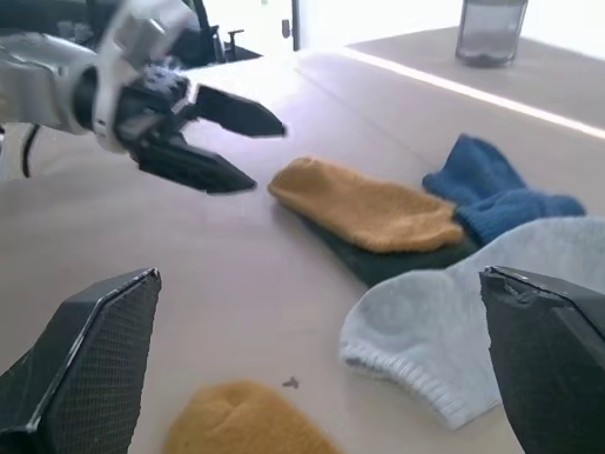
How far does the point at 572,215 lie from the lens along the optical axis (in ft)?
1.02

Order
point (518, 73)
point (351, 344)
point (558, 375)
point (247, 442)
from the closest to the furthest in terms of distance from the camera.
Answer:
point (558, 375) → point (247, 442) → point (351, 344) → point (518, 73)

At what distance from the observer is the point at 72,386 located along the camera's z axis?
0.06 metres

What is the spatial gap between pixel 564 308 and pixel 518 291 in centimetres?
1.3

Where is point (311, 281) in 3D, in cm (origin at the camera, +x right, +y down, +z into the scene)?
(0.6, 3.7, 30.9)

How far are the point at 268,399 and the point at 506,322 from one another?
158 mm

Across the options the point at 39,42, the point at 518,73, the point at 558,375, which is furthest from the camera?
the point at 518,73

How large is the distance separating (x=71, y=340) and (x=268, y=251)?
27.1 centimetres

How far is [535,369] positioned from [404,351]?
0.17 metres

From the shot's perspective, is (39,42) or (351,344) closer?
(351,344)

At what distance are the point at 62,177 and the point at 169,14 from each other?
8.80 inches

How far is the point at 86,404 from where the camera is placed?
6.3 centimetres

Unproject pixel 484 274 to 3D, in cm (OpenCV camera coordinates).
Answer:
(3.8, 1.0, 9.9)

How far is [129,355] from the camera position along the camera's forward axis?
0.262ft

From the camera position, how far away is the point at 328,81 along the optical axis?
2.128 feet

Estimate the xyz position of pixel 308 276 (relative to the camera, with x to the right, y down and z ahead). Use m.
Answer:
(0.004, 0.034, 0.314)

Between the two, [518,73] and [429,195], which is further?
[518,73]

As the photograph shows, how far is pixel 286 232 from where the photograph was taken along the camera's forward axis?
354mm

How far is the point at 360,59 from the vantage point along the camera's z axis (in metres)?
0.74

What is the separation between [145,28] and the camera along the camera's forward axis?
283 millimetres

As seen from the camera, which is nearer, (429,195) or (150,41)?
(150,41)

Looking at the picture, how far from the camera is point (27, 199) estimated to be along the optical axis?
0.40 metres

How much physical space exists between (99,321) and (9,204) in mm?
403
